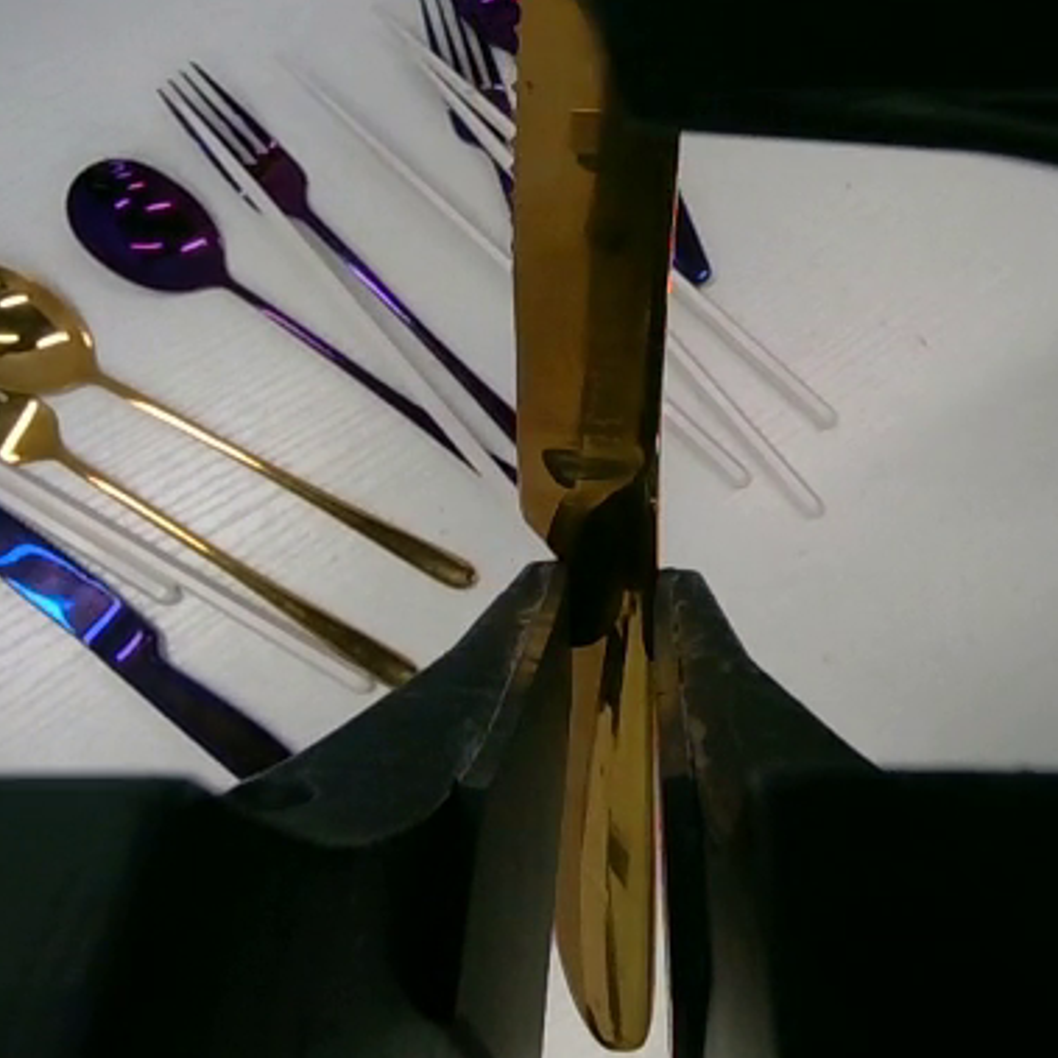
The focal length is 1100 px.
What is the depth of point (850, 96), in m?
0.07
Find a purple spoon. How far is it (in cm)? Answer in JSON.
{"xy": [143, 224], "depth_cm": 37.5}
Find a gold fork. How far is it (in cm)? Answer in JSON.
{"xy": [18, 428], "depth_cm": 37.8}
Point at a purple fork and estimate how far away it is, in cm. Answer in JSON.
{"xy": [230, 121], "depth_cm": 40.4}
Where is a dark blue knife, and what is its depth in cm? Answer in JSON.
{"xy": [37, 568], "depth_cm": 37.3}
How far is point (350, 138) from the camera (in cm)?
40.9
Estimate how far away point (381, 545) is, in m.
0.39
